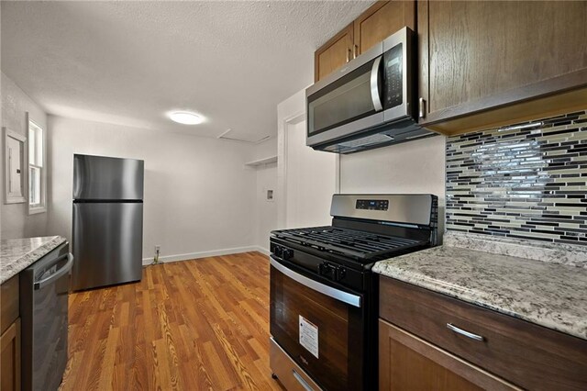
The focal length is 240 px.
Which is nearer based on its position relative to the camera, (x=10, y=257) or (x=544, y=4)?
(x=544, y=4)

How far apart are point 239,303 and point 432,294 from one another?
231cm

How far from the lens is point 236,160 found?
4.85 metres

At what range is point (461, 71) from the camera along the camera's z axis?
3.10ft

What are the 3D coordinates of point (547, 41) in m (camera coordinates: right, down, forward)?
(0.79, -0.48, 0.76)

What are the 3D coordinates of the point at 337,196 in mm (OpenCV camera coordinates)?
(325, 10, 1774)

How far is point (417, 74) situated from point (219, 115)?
8.86ft

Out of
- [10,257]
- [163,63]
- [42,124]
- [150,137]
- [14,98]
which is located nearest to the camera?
[10,257]

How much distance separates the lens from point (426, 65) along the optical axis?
3.45 feet

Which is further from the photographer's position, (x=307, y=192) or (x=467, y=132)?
(x=307, y=192)

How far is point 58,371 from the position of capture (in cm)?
135

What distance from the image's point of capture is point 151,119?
3.47 metres

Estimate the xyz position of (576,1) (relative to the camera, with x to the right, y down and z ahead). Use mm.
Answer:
(825, -565, 708)

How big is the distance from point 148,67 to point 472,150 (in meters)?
2.40

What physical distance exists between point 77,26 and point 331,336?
7.63ft

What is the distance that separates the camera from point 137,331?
2092mm

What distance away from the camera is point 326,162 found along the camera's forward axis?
7.34ft

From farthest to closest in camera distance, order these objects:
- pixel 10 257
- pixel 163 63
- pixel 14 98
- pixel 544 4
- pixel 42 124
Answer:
1. pixel 42 124
2. pixel 14 98
3. pixel 163 63
4. pixel 10 257
5. pixel 544 4

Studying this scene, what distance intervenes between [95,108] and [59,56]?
1.30 metres

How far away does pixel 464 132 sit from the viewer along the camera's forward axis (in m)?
1.22

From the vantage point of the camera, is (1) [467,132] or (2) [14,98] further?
(2) [14,98]

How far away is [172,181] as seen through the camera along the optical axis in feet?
13.8

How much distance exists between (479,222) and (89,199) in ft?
12.9
